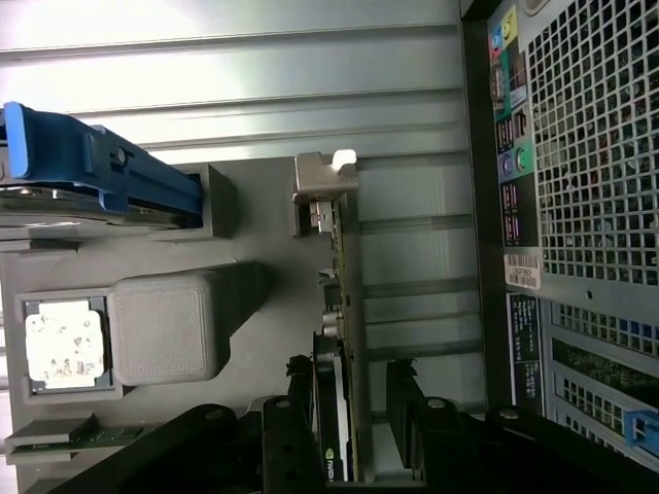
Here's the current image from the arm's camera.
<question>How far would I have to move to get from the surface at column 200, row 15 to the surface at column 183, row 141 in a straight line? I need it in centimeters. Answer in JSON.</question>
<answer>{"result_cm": 7.8}</answer>
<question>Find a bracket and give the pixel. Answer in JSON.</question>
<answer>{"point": [324, 176]}</answer>
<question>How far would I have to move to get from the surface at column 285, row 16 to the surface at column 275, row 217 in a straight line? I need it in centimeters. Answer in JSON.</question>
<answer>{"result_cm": 12.4}</answer>
